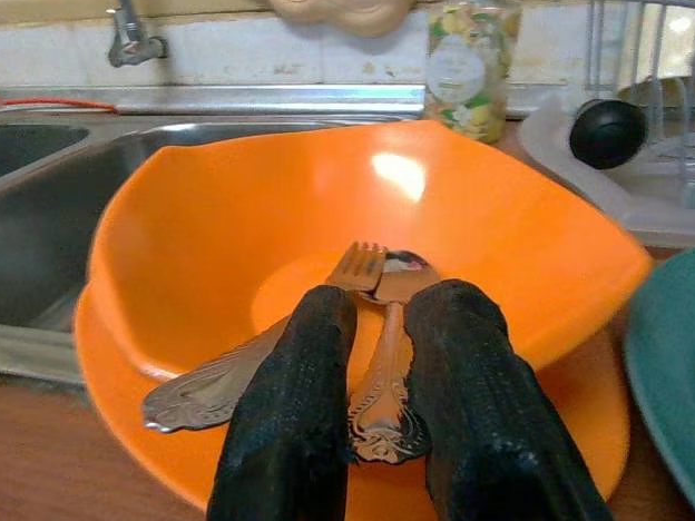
What's the range from the camera to the fork @ (x=352, y=267)? Report lengths in inches.
From where the picture was taken, the fork @ (x=352, y=267) is about 9.0 in away.
Along the viewing direction, how far away is the surface at (x=245, y=36)? Report lengths in inches.
The surface at (x=245, y=36) lies at roughly 22.8 in from the camera.
Which is nearer to the camera, would you say: the surface at (x=438, y=53) or the surface at (x=408, y=25)?
Of the two, the surface at (x=438, y=53) and the surface at (x=408, y=25), the one nearest the camera is the surface at (x=438, y=53).
Report the depth value at the surface at (x=625, y=410). Report lengths in inches.
The camera sees the surface at (x=625, y=410) at a depth of 5.9 in.
Which is the more faraway one, the surface at (x=213, y=106) or the surface at (x=227, y=297)?
In terms of distance to the camera, between the surface at (x=213, y=106) and the surface at (x=227, y=297) the larger belongs to the surface at (x=213, y=106).
camera to the surface at (x=67, y=416) distance pls
Report lengths in inches.
The image puts the surface at (x=67, y=416) at a depth of 7.0 in.
Length of the straight line joining the fork @ (x=352, y=267) and the surface at (x=213, y=106)? Report lengths in inches.
The distance from the fork @ (x=352, y=267) to the surface at (x=213, y=106) is 18.2 in.
